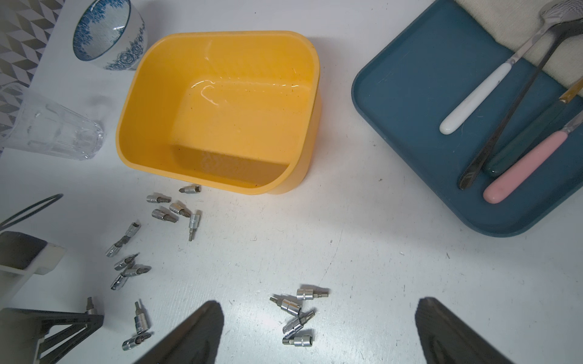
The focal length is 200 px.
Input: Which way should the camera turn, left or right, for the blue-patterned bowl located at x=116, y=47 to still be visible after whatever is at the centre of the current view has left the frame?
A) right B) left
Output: B
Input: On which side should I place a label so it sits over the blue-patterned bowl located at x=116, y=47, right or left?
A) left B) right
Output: A
